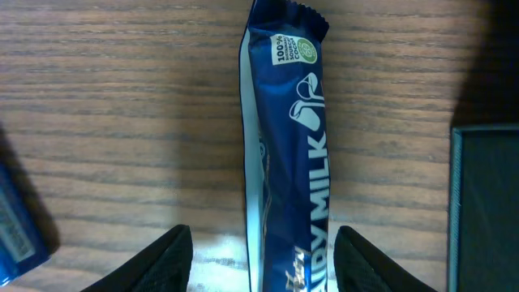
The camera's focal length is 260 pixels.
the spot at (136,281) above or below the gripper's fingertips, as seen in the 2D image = Below.
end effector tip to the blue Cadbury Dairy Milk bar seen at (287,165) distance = 3 cm.
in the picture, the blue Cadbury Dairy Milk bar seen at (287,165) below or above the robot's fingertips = Above.
